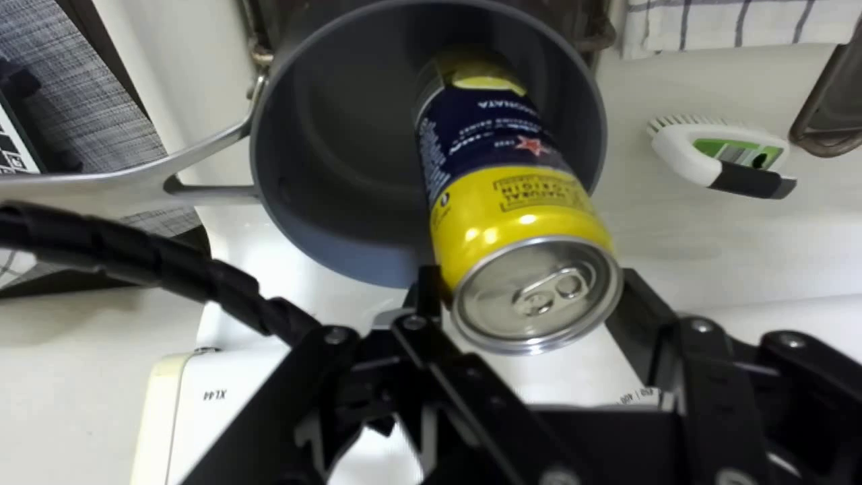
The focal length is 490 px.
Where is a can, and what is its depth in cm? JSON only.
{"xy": [531, 271], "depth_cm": 14.6}
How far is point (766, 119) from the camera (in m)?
0.371
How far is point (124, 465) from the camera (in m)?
0.540
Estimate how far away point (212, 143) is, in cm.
21.4
